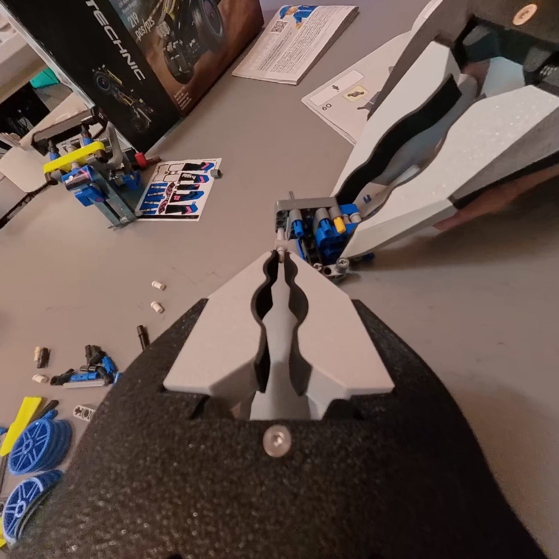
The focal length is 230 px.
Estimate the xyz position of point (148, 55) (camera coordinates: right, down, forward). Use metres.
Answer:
(-0.132, -0.226, 0.237)

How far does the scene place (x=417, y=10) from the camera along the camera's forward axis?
25.6 cm

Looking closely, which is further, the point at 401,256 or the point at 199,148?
the point at 199,148

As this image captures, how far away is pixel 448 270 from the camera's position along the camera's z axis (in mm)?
148

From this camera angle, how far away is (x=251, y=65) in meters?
0.30

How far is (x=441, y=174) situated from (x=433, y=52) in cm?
6.2

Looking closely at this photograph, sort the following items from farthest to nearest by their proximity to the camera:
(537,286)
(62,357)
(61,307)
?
(61,307) → (62,357) → (537,286)

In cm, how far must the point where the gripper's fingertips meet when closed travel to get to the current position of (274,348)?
6.1

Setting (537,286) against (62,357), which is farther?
(62,357)

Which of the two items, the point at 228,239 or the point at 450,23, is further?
the point at 228,239

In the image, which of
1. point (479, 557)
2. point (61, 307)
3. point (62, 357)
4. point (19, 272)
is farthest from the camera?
point (19, 272)

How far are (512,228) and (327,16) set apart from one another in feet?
1.06

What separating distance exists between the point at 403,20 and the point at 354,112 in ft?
0.49

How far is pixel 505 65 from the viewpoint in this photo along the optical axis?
0.340ft

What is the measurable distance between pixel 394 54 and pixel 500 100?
21.6 centimetres

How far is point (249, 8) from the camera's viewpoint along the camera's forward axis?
11.79 inches

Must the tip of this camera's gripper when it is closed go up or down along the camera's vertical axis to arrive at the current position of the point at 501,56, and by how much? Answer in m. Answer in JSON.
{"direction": "up", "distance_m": 0.083}

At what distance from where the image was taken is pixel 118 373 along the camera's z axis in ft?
0.57

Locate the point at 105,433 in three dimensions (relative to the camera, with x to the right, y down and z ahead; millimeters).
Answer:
(-41, 36, 55)

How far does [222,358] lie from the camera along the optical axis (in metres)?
0.07

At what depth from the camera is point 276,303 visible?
169 mm

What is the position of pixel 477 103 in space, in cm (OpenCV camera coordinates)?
(8.1, -7.2, 9.6)

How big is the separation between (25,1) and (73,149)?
0.312 feet

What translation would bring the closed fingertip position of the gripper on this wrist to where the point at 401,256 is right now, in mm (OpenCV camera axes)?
(83, -1, 7)

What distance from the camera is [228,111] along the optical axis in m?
0.28

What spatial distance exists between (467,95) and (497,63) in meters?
0.01

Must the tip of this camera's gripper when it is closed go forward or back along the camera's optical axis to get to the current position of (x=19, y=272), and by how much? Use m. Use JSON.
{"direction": "forward", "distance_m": 0.106}
